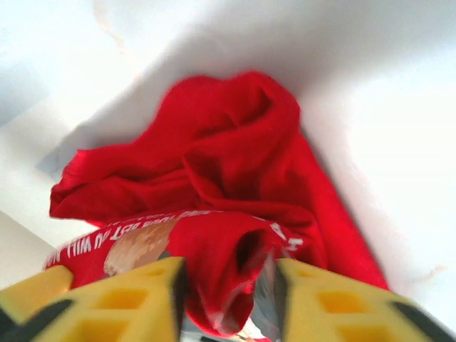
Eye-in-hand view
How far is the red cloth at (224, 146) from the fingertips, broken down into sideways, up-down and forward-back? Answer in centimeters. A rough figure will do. left by 0 / up by 3 / forward by 4
